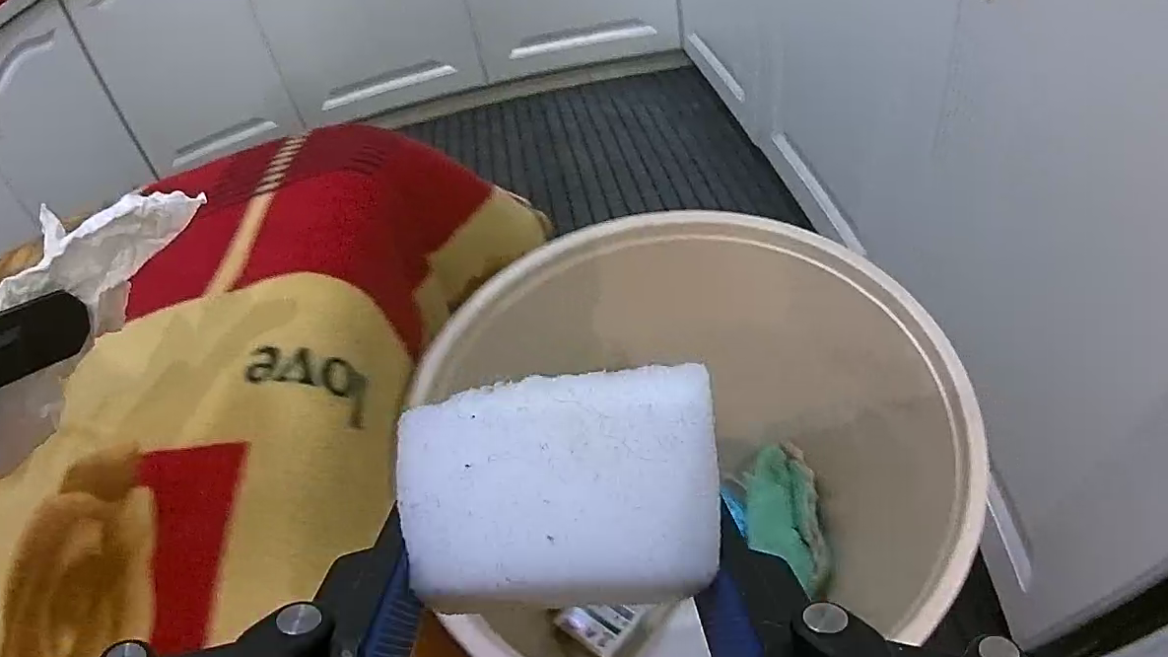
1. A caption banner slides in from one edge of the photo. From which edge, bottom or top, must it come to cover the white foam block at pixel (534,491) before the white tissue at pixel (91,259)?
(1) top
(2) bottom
2
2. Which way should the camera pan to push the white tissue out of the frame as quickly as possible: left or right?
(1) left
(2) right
2
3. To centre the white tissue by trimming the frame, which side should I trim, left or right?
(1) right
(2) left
1
